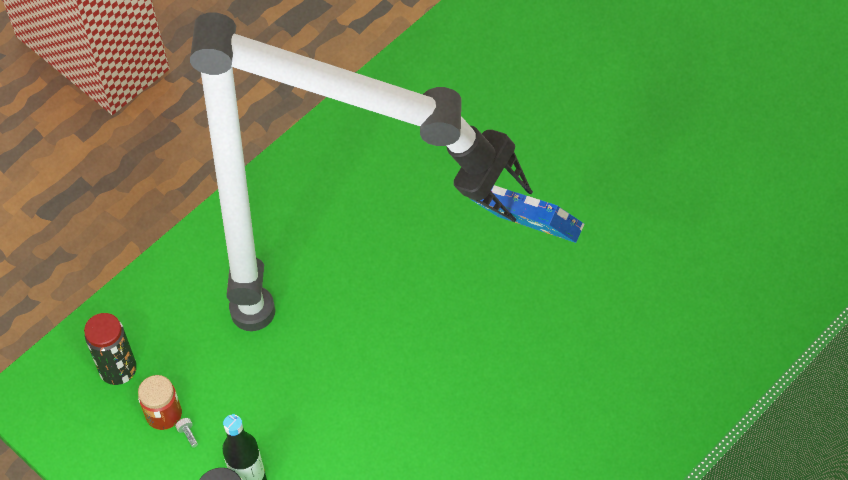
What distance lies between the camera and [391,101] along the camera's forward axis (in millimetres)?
2792

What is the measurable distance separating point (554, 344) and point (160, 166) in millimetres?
1501

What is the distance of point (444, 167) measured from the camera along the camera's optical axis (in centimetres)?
354.3

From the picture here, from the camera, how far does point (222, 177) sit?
2972mm

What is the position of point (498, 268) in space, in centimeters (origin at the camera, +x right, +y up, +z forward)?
(14.0, -5.3, 341.3)

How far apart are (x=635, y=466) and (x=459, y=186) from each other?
62.5 centimetres

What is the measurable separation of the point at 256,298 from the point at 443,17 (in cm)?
81.1

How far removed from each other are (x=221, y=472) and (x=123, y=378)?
0.33m

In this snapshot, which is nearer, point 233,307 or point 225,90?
point 225,90

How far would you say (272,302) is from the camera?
3.36m

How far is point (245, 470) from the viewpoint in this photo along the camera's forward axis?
3.09 meters

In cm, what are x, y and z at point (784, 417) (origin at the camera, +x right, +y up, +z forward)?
(58.5, -28.8, 295.4)

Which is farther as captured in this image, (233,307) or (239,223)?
(233,307)

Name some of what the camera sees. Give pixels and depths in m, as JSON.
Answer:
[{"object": "jar", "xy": [110, 348], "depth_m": 3.202}, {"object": "bottle", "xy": [242, 451], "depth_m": 3.051}]

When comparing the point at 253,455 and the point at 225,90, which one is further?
the point at 253,455

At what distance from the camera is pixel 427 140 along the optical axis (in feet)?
9.33

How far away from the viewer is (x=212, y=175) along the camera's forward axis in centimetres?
445.2

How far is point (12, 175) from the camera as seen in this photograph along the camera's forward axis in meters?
4.48
